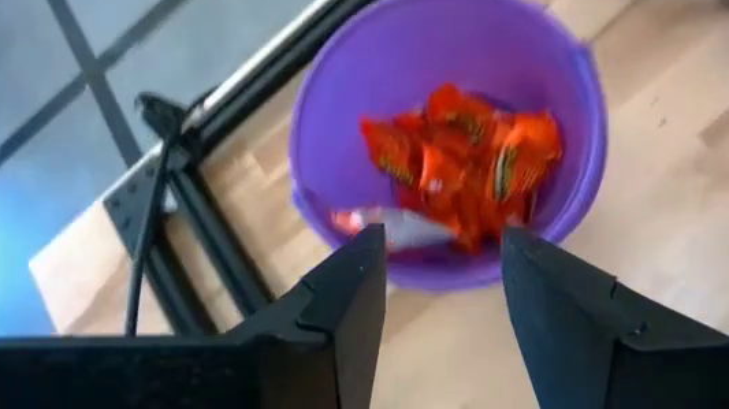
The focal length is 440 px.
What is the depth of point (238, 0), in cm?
151.8
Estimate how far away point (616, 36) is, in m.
0.30
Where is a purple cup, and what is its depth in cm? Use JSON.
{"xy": [460, 33], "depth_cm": 24.6}
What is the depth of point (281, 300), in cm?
6.8
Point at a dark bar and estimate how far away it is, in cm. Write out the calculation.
Position in the image: (241, 278)
Endpoints: (204, 248), (232, 231)
Size in pixels = √((232 − 204)² + (248 − 231)²) = 33 px
Actual size ≈ 2.3 cm
Distance from the camera = focal length × actual size / size in pixels = 440 × 2.3 / 33 = 30.7 cm
